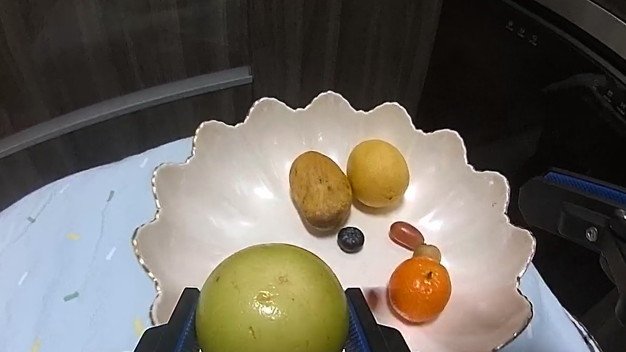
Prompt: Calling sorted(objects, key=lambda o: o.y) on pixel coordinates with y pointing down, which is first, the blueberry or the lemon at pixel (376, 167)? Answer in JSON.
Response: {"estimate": "the lemon"}

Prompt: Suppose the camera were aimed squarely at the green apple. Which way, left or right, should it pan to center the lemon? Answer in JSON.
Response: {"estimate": "right"}

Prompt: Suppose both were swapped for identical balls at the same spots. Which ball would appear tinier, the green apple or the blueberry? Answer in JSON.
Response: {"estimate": "the blueberry"}

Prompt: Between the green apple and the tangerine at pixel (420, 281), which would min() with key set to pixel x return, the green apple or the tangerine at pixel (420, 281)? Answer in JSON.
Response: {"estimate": "the green apple"}

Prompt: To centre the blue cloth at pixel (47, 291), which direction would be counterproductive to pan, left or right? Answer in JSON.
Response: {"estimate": "right"}

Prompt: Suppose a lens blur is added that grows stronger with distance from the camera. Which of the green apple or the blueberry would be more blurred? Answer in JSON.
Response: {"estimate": "the blueberry"}

